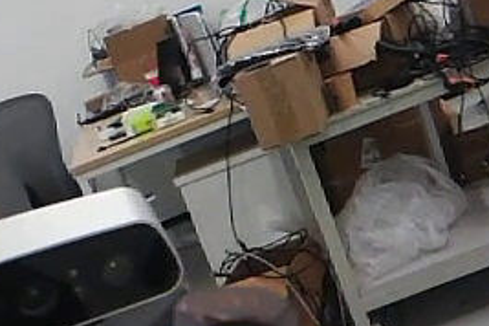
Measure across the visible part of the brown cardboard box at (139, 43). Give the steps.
Physical size ≈ 17.8 cm
Edge pixels: (134, 27), (150, 70)
Apparent size = sqrt((150 - 134)^2 + (70 - 27)^2) = 46 px
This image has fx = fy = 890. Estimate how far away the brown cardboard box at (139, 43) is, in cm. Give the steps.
Distance from the camera = focal length * physical size / apparent size = 890 * 17.8 / 46 = 344.4 cm
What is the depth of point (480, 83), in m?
2.218
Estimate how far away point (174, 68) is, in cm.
336.1
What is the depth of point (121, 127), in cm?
304.1
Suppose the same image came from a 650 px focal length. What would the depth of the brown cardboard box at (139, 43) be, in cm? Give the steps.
Distance from the camera = focal length * physical size / apparent size = 650 * 17.8 / 46 = 251.5 cm
